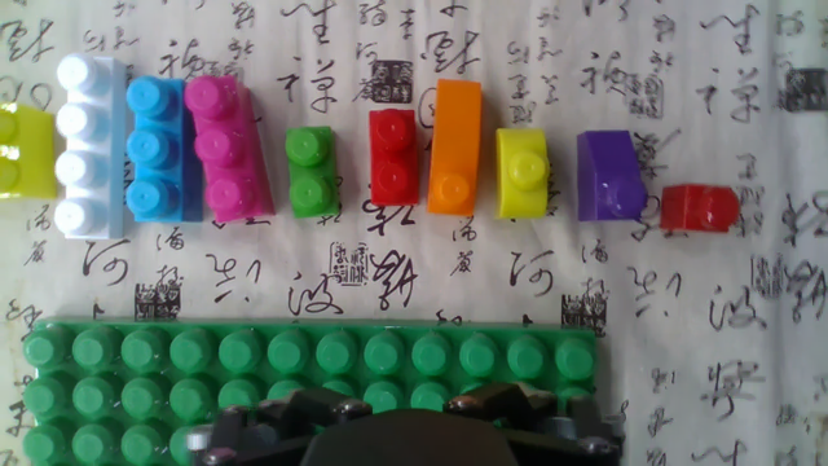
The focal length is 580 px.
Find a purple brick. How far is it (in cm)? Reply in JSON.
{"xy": [611, 185], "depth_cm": 37.2}
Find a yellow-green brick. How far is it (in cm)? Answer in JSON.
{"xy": [27, 123], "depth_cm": 38.0}
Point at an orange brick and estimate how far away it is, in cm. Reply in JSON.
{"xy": [456, 143], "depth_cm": 38.3}
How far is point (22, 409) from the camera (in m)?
0.407
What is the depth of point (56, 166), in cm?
37.6
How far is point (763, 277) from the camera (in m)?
0.420
